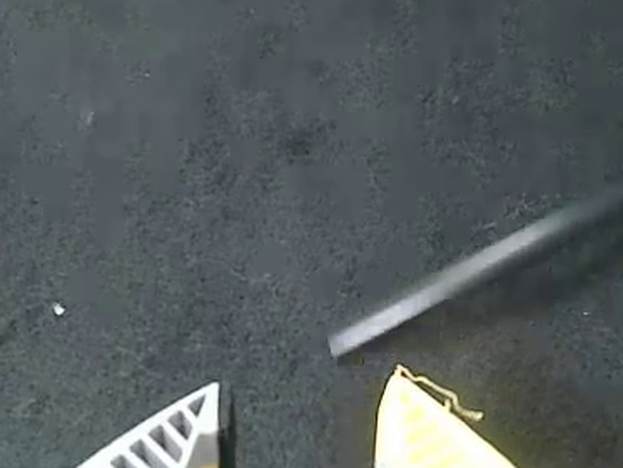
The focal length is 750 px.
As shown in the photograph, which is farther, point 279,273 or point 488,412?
point 279,273

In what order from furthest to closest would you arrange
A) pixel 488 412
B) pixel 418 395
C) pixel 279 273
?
1. pixel 279 273
2. pixel 488 412
3. pixel 418 395

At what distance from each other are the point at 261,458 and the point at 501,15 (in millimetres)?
114

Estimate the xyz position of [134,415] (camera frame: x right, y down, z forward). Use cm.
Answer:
(-4.0, 4.1, 16.6)

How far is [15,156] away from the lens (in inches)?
7.92

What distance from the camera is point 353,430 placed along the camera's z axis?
0.15m

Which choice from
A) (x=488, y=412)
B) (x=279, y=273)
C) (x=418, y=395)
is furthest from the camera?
(x=279, y=273)

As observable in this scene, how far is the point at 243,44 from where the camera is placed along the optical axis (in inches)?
7.73

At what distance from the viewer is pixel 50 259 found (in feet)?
0.61

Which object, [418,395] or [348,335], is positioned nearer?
[418,395]

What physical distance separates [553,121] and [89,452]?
126 millimetres

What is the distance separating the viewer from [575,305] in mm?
152

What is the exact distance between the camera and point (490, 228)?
0.16 meters

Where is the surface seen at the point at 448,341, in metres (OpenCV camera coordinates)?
(0.028, 0.022, 0.156)

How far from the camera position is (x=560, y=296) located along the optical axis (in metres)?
0.15

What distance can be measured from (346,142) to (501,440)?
0.07m

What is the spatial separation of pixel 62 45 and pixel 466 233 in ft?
0.41

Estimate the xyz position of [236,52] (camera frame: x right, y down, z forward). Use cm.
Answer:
(-1.9, -4.6, 19.6)

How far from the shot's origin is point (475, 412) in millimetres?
149

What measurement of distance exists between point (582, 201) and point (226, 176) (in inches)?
3.16

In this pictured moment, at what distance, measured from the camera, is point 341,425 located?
15.4 cm

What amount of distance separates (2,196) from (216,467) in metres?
0.12
